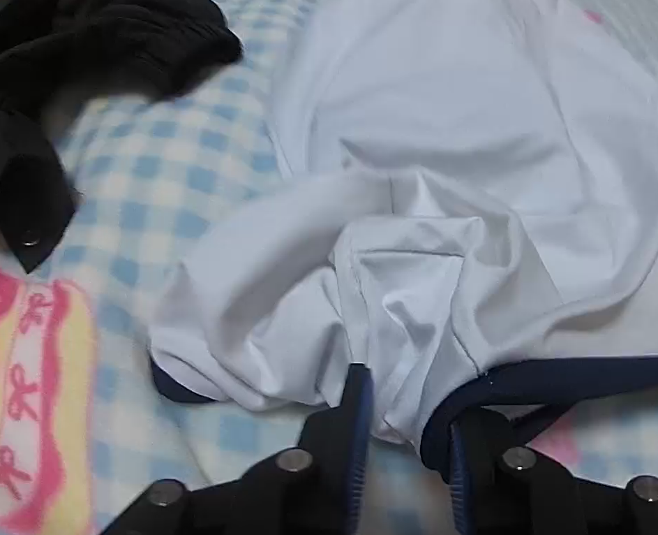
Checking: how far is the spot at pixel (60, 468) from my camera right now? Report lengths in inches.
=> 5.1in
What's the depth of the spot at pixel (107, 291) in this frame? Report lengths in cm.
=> 17.1cm
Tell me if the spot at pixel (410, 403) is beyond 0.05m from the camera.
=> yes
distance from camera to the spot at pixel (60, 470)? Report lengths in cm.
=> 13.0cm
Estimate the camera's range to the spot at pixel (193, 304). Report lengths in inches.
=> 5.8in
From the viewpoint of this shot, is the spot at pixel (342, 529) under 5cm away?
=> no
